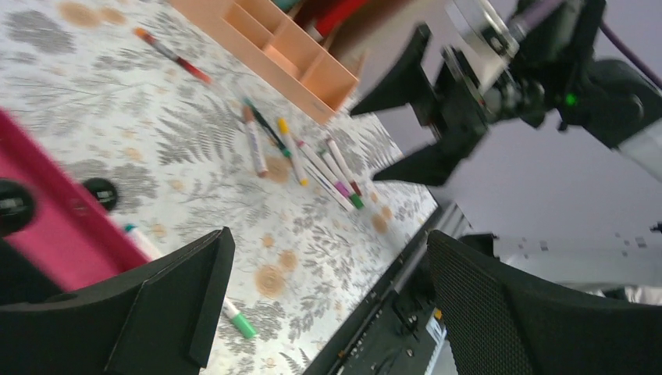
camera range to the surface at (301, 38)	588 mm
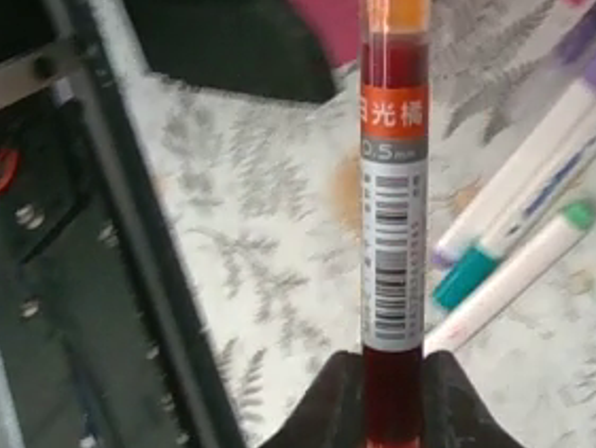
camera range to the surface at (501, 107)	369 mm
